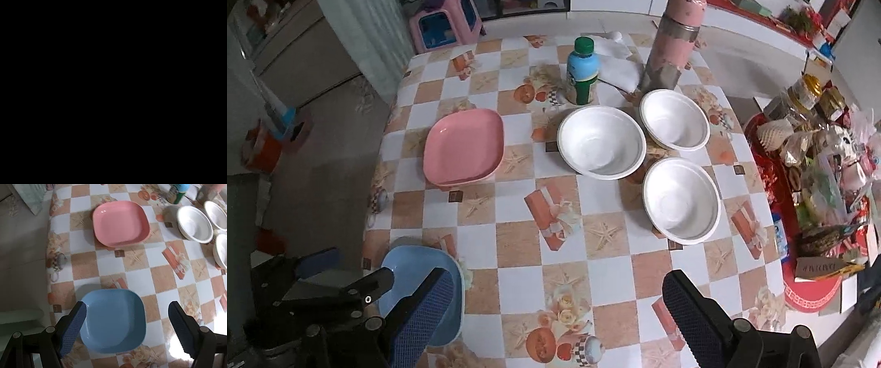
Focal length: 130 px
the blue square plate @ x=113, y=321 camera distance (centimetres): 27.0
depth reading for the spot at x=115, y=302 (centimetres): 27.7
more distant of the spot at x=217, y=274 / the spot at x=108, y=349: spot at x=217, y=274
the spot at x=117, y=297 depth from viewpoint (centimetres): 27.3
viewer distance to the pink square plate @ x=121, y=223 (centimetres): 32.4
